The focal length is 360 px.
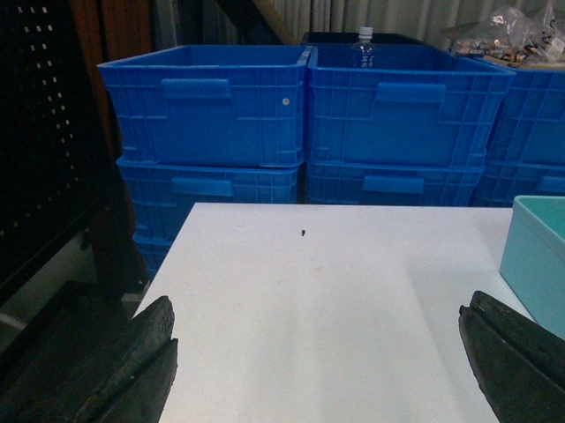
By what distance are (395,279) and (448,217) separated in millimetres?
186

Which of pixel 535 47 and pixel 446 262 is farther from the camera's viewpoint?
pixel 535 47

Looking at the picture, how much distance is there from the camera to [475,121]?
0.56 meters

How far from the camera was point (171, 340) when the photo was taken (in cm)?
10.1

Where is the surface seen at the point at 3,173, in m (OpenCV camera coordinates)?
(-0.576, -0.094, 0.710)

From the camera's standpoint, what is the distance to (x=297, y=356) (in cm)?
34.2

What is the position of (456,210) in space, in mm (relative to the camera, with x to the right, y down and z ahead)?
(271, -16, 583)

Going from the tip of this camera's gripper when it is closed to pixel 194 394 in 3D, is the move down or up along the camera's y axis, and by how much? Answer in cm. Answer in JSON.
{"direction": "down", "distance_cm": 12.8}

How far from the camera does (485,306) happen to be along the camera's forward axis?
93 millimetres

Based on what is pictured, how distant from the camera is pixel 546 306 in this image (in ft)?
1.17

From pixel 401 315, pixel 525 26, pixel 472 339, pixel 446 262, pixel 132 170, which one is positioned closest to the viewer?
pixel 472 339

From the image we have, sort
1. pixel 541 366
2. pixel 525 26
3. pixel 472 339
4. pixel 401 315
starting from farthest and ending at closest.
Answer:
1. pixel 525 26
2. pixel 401 315
3. pixel 472 339
4. pixel 541 366

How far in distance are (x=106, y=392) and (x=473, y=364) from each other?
9.0cm

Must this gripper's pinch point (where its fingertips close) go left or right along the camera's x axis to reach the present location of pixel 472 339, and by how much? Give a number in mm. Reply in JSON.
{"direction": "right", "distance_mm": 42}

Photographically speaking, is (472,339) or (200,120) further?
(200,120)

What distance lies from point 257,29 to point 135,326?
1424mm

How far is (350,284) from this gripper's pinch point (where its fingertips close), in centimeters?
34.5

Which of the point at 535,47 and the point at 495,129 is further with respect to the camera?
the point at 535,47

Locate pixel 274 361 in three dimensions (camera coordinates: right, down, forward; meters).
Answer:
(-0.015, 0.134, 0.336)

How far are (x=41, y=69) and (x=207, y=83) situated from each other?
533mm

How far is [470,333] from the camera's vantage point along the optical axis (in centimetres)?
10.0

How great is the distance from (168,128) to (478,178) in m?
0.53

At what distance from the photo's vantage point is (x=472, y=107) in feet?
1.81

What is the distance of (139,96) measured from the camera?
542mm

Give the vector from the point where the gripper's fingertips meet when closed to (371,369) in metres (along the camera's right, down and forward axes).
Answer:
(0.065, 0.117, 0.229)

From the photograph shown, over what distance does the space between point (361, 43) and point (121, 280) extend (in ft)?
3.44

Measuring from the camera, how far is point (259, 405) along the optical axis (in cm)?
29.7
